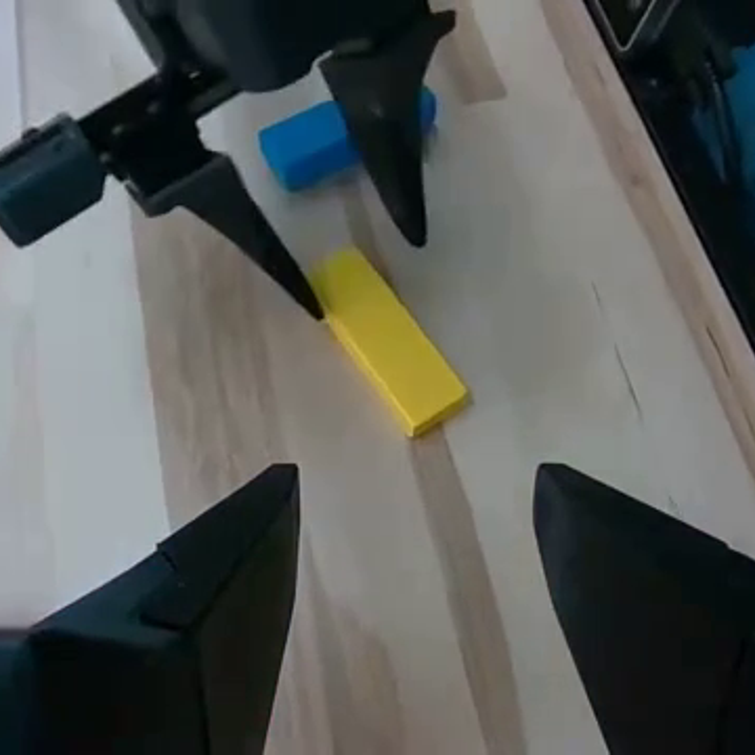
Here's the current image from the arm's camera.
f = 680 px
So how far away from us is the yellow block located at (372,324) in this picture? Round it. Around 25 cm.
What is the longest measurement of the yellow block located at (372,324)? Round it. Around 7 cm.
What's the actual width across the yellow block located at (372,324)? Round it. Around 3 cm.
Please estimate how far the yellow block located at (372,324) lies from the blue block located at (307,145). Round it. Around 9 cm.
